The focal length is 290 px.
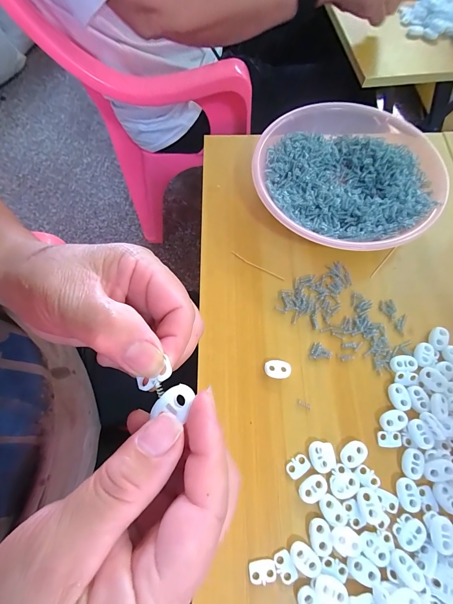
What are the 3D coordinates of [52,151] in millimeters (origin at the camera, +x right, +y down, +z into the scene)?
(-701, -600, 1164)

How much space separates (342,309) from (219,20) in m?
0.407

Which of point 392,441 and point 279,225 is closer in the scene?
point 392,441

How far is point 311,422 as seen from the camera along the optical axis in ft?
0.767

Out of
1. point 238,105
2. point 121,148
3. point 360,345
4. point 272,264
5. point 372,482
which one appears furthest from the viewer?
point 121,148

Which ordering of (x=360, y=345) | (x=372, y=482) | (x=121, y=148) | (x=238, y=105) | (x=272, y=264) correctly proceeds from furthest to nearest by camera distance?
1. (x=121, y=148)
2. (x=238, y=105)
3. (x=272, y=264)
4. (x=360, y=345)
5. (x=372, y=482)

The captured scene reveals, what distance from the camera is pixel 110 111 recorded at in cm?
64.3

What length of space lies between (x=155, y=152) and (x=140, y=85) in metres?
0.177

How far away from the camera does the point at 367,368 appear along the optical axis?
253 millimetres

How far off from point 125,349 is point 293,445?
171 millimetres

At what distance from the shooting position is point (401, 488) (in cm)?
21.3

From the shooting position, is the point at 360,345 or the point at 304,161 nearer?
the point at 360,345

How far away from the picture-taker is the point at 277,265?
29.3 centimetres

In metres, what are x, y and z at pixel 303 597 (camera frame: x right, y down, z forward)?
(0.053, 0.200, 0.185)

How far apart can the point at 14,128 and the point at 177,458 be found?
1.615 meters

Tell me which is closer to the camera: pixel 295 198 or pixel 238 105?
pixel 295 198

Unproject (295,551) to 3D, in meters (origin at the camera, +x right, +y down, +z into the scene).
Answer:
(0.049, 0.178, 0.195)

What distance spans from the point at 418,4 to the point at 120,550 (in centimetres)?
75.4

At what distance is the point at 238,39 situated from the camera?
417 mm

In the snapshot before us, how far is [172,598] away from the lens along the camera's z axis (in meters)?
0.085

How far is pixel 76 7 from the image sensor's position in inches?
15.97

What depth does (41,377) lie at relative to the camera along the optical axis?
0.225 m

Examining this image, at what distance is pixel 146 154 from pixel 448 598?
2.730 feet
